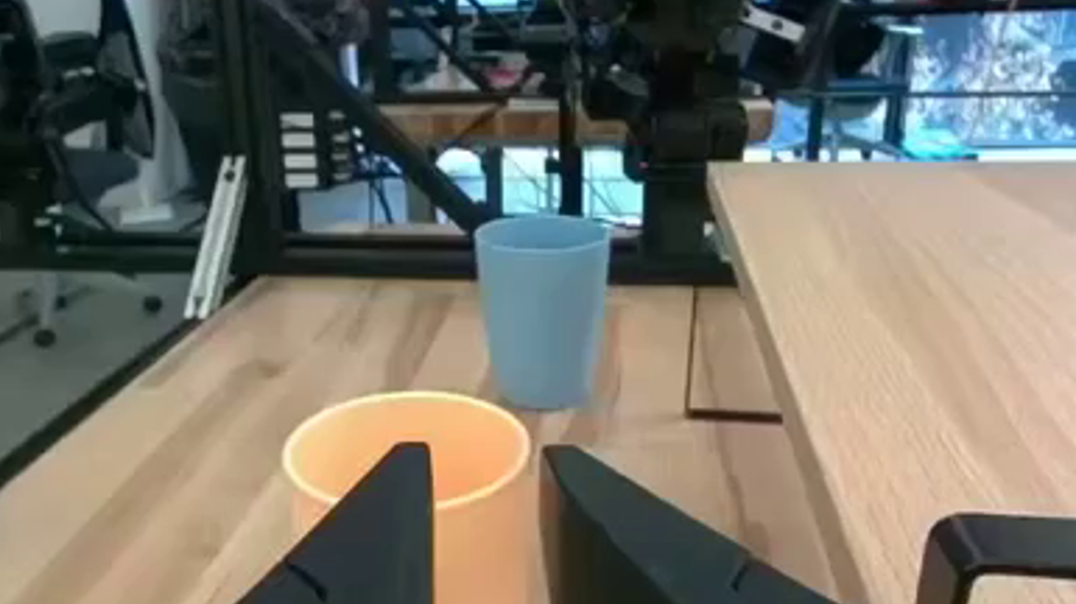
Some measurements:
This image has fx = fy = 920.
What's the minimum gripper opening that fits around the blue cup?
6.9cm.
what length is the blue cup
11.4cm.
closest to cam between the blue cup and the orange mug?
The orange mug.
